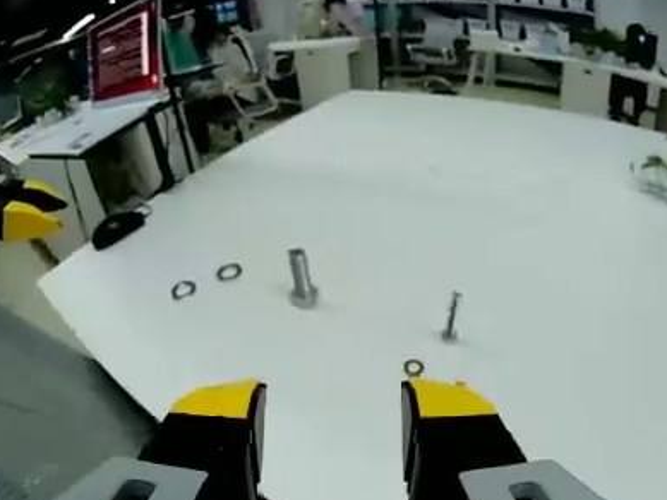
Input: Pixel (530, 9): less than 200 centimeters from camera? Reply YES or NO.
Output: NO
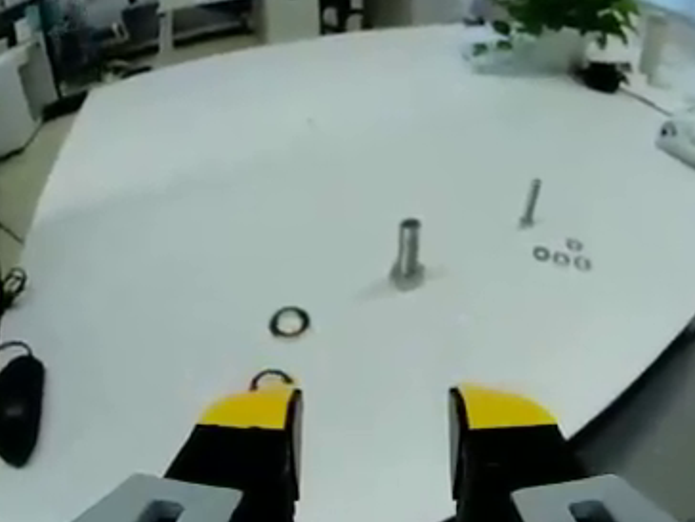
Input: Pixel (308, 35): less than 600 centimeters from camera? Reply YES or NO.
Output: YES
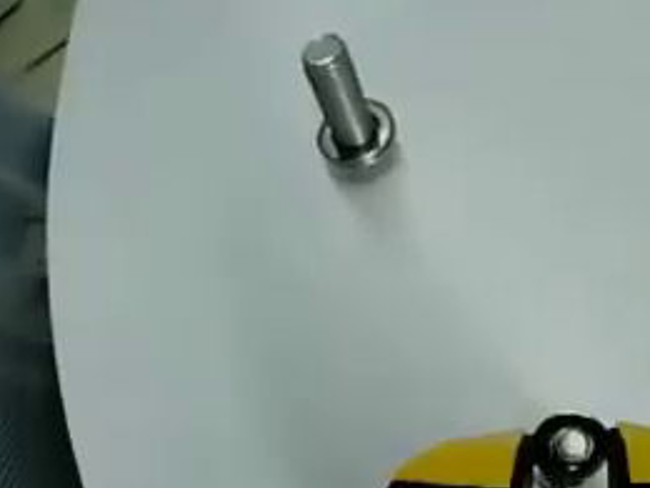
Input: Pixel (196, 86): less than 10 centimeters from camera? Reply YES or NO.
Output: NO
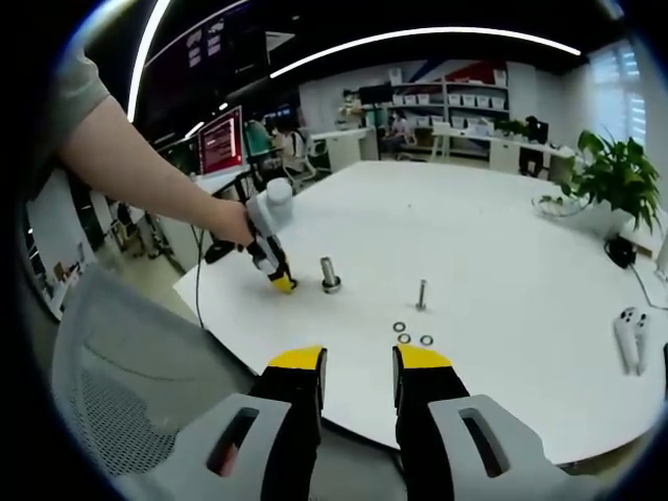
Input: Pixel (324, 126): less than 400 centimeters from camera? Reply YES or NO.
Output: NO
